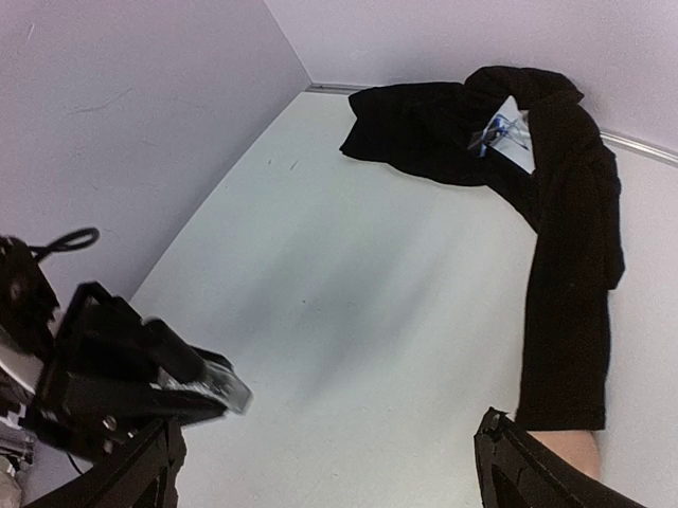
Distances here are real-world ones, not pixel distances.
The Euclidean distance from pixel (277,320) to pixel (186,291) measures 0.196 metres.
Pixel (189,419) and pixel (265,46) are 0.717 metres apart.
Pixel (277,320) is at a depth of 0.454 metres.
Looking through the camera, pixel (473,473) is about 0.272 metres away.
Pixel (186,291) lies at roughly 0.558 metres from the camera.
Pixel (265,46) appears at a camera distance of 0.658 metres.
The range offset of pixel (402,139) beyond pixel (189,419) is 0.328 metres.
